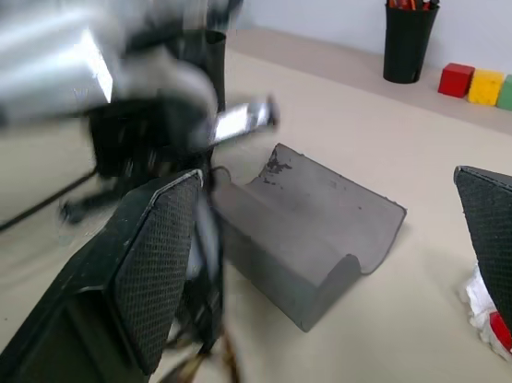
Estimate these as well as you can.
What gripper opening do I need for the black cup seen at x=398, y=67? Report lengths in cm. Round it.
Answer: Looks like 6 cm.
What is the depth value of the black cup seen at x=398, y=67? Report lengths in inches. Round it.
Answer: It's about 23 in away.
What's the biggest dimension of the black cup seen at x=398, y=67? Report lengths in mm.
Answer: Roughly 115 mm.
